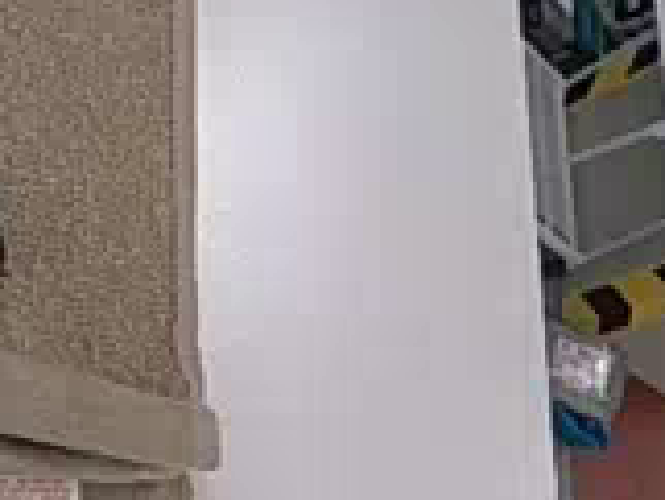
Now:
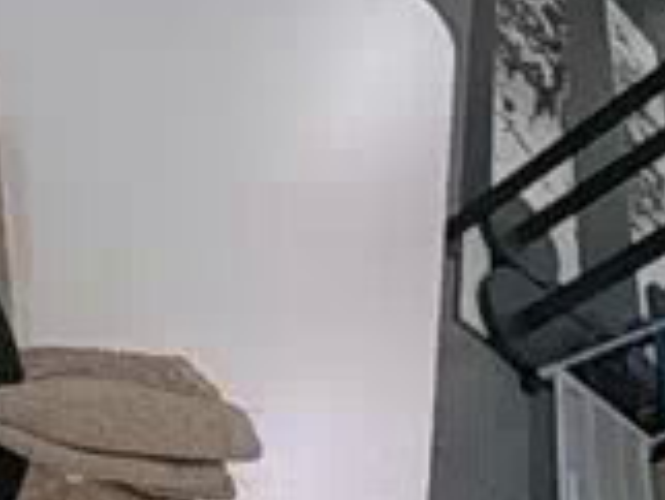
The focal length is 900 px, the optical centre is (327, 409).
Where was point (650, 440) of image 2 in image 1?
[564, 81]
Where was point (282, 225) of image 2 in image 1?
out of view
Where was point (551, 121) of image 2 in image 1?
out of view
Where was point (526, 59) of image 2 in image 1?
out of view
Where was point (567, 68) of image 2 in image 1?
out of view
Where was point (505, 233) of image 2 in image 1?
out of view
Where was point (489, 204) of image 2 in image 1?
out of view
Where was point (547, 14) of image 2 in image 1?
out of view
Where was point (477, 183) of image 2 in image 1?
out of view
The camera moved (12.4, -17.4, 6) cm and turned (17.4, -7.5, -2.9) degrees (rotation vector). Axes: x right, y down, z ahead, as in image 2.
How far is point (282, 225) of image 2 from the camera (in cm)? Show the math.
In image 1: out of view, so can't triangulate
Depth ≈ 49.1 cm
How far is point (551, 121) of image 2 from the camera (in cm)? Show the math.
In image 1: out of view, so can't triangulate
Depth ≈ 305.9 cm
